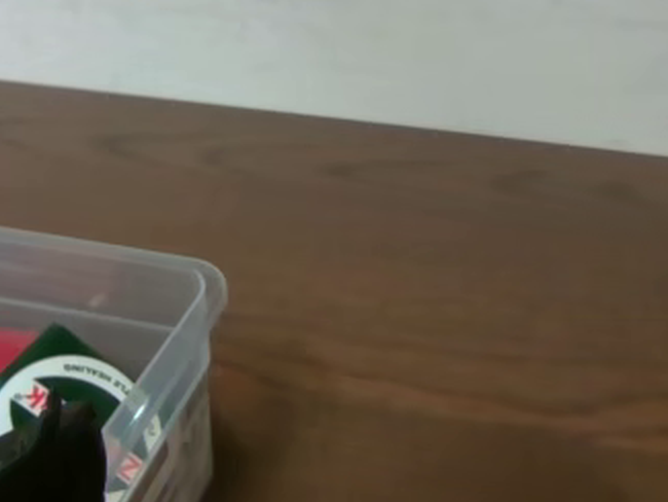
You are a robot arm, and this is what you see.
<question>is the camera less than 7.7 inches away from pixel (x=54, y=359)
Yes or no?</question>
<answer>no</answer>
<question>Tell me how far it is between pixel (x=523, y=354) and pixel (x=662, y=33).</question>
<answer>12.2 inches</answer>
<question>Looking at this photo, what's the depth of pixel (x=560, y=50)?</question>
<answer>20.5 inches</answer>
<question>What's the camera's distance to pixel (x=634, y=9)?</question>
<answer>19.2 inches</answer>
<question>Quick check: how far is pixel (x=560, y=50) from pixel (x=54, y=359)?</question>
<answer>17.3 inches</answer>
<question>the depth at pixel (x=523, y=354)?</question>
<answer>14.1 inches</answer>
<question>What's the as-the-crow-flies distance from pixel (x=634, y=9) to pixel (x=257, y=389)?</question>
<answer>15.8 inches</answer>
<question>which is nearer, pixel (x=257, y=389) or pixel (x=662, y=33)</question>
<answer>pixel (x=257, y=389)</answer>
